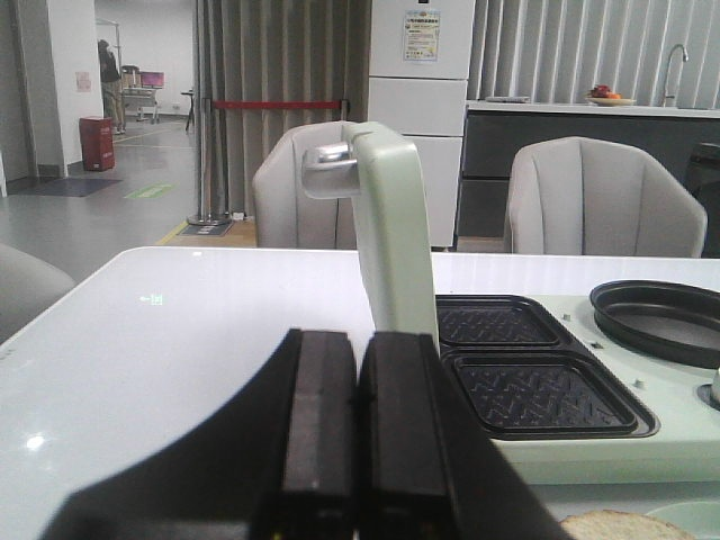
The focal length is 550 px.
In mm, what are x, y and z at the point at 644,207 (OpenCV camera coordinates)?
(699, -92, 1372)

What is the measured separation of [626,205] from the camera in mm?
1387

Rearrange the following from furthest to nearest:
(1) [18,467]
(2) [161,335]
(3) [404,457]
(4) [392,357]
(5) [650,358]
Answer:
(2) [161,335], (5) [650,358], (1) [18,467], (4) [392,357], (3) [404,457]

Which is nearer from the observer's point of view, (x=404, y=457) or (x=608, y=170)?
(x=404, y=457)

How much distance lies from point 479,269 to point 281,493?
2.691 feet

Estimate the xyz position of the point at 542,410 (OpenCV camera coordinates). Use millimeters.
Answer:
(131, 119, 399)

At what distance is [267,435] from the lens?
0.08m

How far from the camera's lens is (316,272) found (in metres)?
0.83

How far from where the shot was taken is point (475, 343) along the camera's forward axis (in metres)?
0.49

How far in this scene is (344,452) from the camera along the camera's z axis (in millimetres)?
78

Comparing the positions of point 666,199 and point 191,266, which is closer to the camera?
point 191,266

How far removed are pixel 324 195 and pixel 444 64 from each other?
9.865 ft

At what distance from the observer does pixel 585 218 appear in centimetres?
141.5

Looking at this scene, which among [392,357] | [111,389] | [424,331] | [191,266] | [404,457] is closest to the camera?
[404,457]

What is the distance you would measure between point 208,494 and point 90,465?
40.6cm

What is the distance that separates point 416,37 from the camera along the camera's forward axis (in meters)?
3.12

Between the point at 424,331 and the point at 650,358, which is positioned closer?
the point at 424,331

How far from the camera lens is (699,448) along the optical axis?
1.200 feet

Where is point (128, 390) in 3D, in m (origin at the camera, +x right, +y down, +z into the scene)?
(-0.210, 0.132, 0.503)

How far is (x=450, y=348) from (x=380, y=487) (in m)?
0.42

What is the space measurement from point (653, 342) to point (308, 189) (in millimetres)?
323

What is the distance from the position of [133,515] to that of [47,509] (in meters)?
0.38

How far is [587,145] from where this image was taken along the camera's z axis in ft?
4.69
